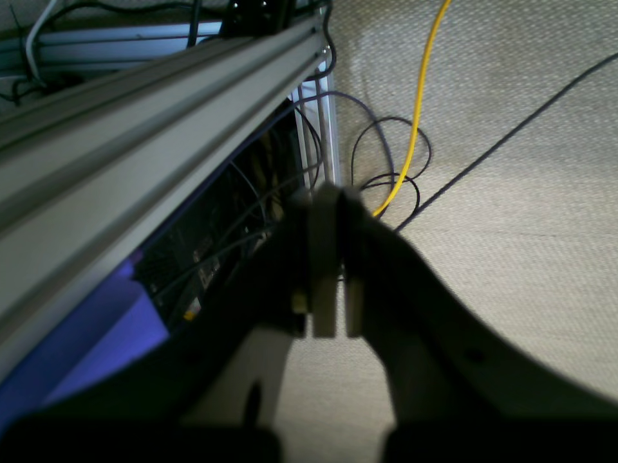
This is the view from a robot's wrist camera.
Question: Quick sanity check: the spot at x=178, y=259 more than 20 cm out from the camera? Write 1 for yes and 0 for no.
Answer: 1

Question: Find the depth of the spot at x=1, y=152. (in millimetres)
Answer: 142

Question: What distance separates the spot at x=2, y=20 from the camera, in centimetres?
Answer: 69.2

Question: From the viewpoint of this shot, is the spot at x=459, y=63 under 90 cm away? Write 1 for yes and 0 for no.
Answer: 1

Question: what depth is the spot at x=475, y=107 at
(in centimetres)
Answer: 59.3

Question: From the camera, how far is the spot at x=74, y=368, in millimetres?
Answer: 134

